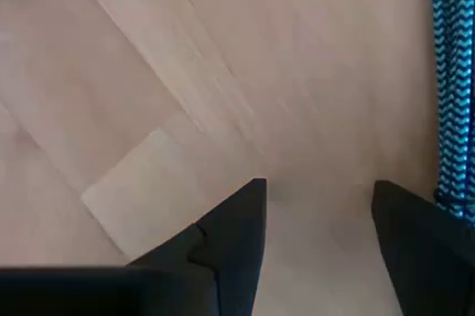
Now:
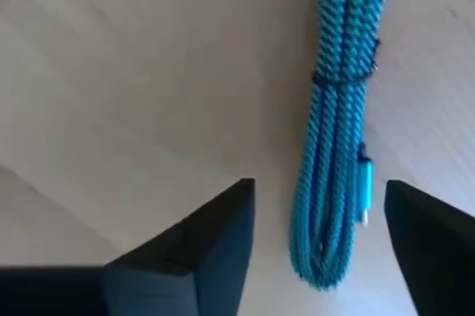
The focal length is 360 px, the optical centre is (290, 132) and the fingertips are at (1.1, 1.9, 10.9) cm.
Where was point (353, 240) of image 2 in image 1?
out of view
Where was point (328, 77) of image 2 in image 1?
[453, 194]
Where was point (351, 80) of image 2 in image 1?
out of view
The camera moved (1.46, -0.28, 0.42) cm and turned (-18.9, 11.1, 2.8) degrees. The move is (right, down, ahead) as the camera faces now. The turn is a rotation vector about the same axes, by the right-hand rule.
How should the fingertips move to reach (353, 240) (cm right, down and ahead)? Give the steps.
In image 1: out of view, so can't triangulate
Depth ~ 12.6 cm
Right of the camera = (x - centre x) * depth / focal length = (353 - 290) * 12.6 / 360 = 2.2 cm
Down from the camera = (y - centre y) * depth / focal length = (240 - 132) * 12.6 / 360 = 3.8 cm
From the fingertips = (right, down, depth) - fingertips = (2.2, 3.8, 12.6) - (1.1, 1.9, 10.9) = (1.1, 1.9, 1.7) cm
If I closed now, would that point be between the fingertips? no
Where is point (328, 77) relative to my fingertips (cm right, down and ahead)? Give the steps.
In image 1: (453, 194)
Lens distortion: small
Corrected for the turn = (453, 194) rotated by (18.9, -11.1, -2.8) degrees = (374, 68)
Parallax in x = 374 - 328 = 46 px
Pixels from centre = 374 - 290 = 84 px
Depth = (focal length * move right - pixels from centre * move ahead) / parallax = (360 * 1.46 - 84 * 0.42) / 46 = (525.6 - 35.28) / 46 = 490.32 / 46 = 10.7 cm
Right of the camera = (x - centre x) * depth / focal length = (328 - 290) * 10.7 / 360 = 1.1 cm
Down from the camera = (y - centre y) * depth / focal length = (77 - 132) * 10.7 / 360 = -1.6 cm
From the fingertips = (right, down, depth) - fingertips = (1.1, -1.6, 10.7) - (1.1, 1.9, 10.9) = (0.0, -3.5, -0.2) cm
If I closed now, would that point be between the fingertips? no
